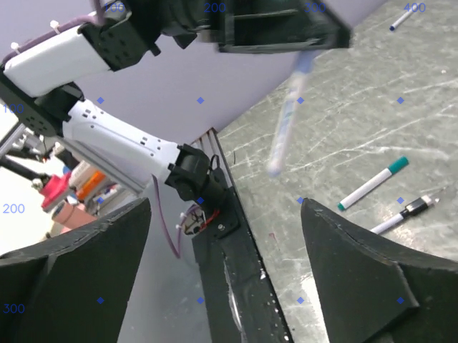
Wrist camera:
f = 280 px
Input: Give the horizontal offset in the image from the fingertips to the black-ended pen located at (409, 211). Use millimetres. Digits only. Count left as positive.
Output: -233
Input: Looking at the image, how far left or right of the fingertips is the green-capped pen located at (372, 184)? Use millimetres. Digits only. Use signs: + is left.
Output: -212
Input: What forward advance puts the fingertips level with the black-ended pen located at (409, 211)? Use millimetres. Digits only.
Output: 112
